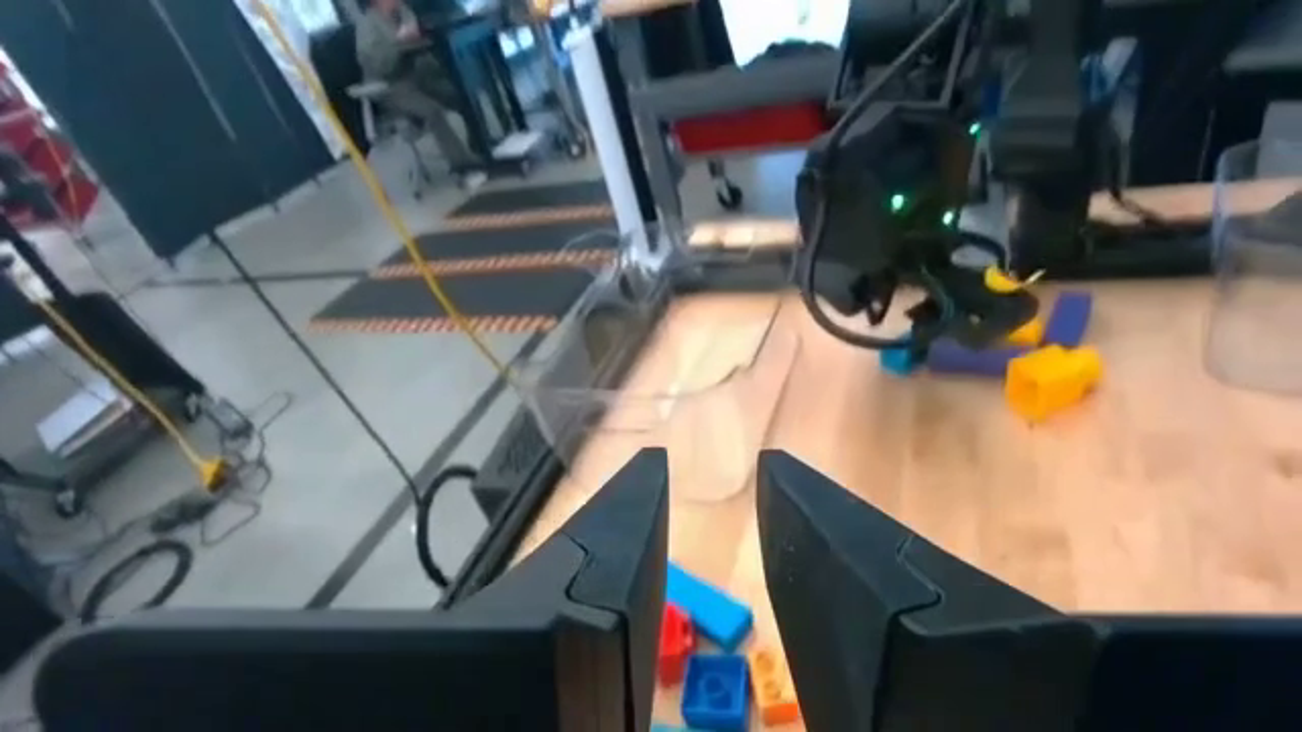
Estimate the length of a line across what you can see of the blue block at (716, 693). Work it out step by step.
Real size ~ 3.3 cm
Opposite edges: (684, 693), (747, 693)
Size in pixels = 747 - 684 = 63 px
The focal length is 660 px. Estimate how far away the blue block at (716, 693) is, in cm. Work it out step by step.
Depth = focal length * real size / size in pixels = 660 * 3.3 / 63 = 34.6 cm
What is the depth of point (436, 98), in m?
4.199
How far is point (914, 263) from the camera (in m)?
0.435
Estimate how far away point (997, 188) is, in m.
0.588
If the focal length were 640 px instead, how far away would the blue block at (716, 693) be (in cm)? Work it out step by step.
Depth = focal length * real size / size in pixels = 640 * 3.3 / 63 = 33.5 cm
